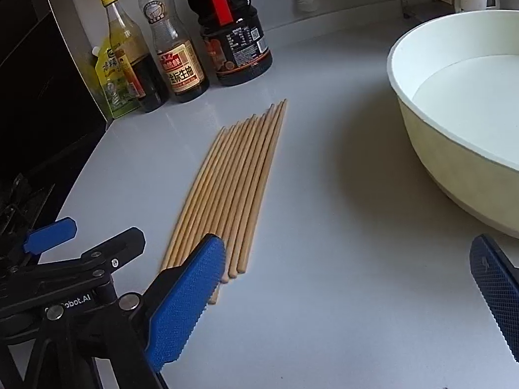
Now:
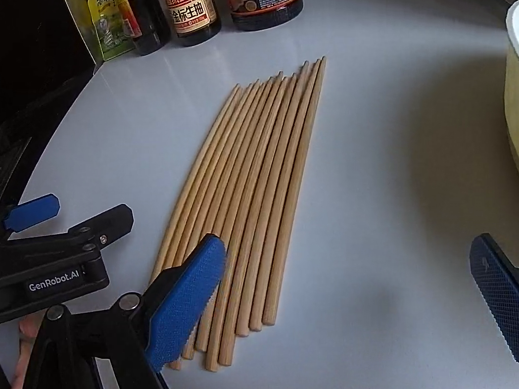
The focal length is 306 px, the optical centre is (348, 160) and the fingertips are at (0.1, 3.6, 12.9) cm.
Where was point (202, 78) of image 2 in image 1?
[198, 128]
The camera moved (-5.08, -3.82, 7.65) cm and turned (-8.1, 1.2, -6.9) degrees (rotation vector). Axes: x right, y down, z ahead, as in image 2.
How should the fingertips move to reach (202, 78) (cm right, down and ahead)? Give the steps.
Same point in image 1: (198, 128)
Lens distortion: too large to triangulate
Depth ≈ 29.5 cm
Right of the camera ≈ -15.7 cm
Down from the camera ≈ -8.8 cm
From the fingertips = (right, down, depth) − fingertips = (-15.7, -8.8, 29.5) − (0.1, 3.6, 12.9) = (-15.8, -12.4, 16.6) cm
Between the fingers? no
